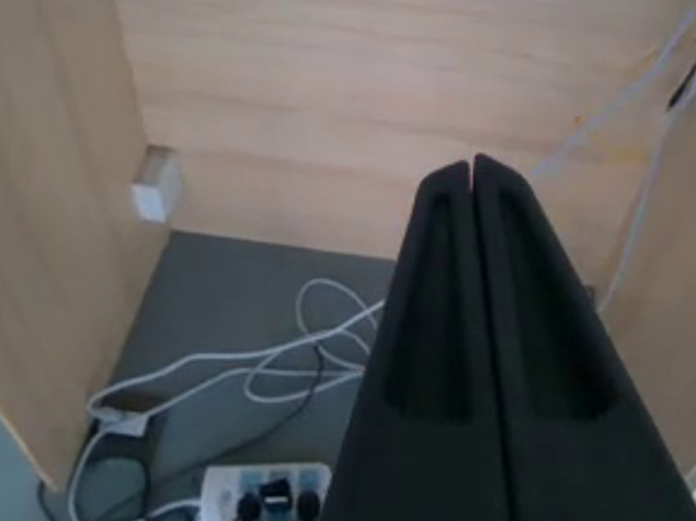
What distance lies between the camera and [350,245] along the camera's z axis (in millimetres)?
1360

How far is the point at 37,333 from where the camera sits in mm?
989

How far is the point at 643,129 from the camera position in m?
1.036

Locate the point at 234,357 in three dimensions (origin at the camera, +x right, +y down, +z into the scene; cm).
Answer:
(-16.8, 14.7, 125.3)

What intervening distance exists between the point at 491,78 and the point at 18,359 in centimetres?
66.8

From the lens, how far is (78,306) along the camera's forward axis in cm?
108.8

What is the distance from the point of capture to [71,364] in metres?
1.102

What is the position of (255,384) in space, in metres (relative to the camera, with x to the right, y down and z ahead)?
(-0.133, 0.185, 1.233)

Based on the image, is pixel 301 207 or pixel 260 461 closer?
pixel 260 461

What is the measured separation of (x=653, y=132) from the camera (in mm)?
1037

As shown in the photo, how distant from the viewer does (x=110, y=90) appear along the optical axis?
42.01 inches

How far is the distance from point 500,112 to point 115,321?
63.7cm

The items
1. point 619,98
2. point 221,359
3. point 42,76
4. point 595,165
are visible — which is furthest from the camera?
point 221,359

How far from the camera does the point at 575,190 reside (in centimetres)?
115.6

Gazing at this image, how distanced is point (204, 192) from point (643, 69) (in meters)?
0.700

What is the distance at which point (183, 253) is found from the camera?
1362 mm

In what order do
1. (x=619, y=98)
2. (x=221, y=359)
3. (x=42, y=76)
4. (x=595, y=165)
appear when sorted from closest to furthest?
(x=42, y=76) < (x=619, y=98) < (x=595, y=165) < (x=221, y=359)

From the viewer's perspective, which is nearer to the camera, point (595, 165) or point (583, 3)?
point (583, 3)

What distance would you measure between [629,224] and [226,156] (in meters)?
0.615

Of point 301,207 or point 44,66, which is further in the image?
point 301,207

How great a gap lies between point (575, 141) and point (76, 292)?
2.276ft

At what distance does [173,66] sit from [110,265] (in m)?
0.293

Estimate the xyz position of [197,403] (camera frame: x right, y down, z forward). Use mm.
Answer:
(-215, 210, 1216)
